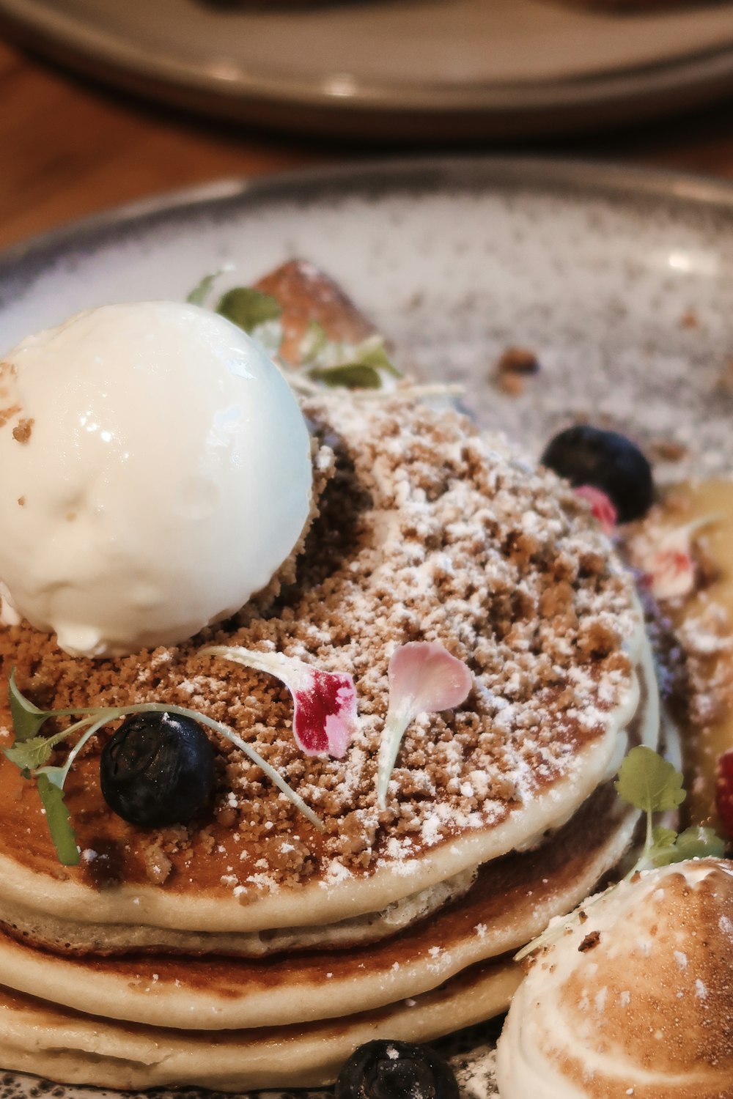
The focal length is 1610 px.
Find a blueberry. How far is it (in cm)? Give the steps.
Position in the image: (603, 467)
Endpoints: (555, 435), (652, 498)
Span in the image = √((652 − 555)² + (498 − 435)²) = 116 px
True span ≈ 1.8 cm
Distance = focal length × true span ÷ span in the image = 1610 × 1.8 ÷ 116 = 25.0 cm
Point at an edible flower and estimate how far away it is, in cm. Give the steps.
Position in the image: (416, 696)
Endpoints: (377, 806), (440, 645)
Span in the image = √((440 − 377)² + (806 − 645)²) = 173 px
True span ≈ 2.1 cm
Distance = focal length × true span ÷ span in the image = 1610 × 2.1 ÷ 173 = 19.5 cm
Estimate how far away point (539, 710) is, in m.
0.198
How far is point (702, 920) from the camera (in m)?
0.180
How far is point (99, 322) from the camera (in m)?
0.193
